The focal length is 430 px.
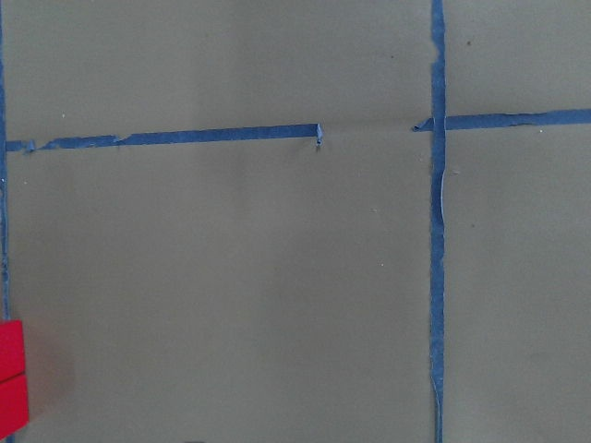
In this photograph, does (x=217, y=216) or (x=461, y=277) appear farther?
(x=217, y=216)

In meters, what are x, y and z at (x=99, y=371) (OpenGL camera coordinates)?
(-0.181, -0.139, -0.390)

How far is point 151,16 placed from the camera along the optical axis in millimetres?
368

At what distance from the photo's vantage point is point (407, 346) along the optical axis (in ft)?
1.083

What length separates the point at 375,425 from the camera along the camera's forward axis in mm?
337

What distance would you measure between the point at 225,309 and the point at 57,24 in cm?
30.1

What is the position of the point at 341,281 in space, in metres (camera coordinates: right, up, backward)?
(0.035, -0.049, -0.340)

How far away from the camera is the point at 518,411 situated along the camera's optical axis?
0.314 m

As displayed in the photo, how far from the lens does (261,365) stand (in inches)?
14.01

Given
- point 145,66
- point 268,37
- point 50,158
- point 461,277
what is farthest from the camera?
point 50,158

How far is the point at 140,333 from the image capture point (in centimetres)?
37.9

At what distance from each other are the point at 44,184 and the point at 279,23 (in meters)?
0.259

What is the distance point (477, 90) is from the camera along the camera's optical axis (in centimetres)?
31.4

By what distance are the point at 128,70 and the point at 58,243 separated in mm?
171

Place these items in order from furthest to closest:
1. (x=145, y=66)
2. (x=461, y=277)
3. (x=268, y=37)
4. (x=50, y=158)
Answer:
(x=50, y=158) → (x=145, y=66) → (x=268, y=37) → (x=461, y=277)

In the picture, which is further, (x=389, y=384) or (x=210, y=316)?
(x=210, y=316)

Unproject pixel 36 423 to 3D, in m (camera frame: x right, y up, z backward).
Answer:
(-0.249, -0.195, -0.407)

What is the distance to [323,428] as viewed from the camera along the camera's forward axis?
346mm

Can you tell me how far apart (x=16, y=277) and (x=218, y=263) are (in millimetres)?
208

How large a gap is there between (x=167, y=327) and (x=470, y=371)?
0.820 feet

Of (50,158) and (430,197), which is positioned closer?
(430,197)

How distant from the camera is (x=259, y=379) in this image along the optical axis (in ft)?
1.171

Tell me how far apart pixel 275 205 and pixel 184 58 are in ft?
0.486
